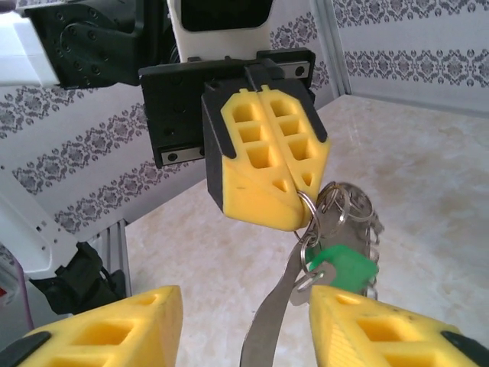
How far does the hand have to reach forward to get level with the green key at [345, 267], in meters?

0.034 m.

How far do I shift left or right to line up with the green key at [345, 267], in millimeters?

Right by 44 mm.

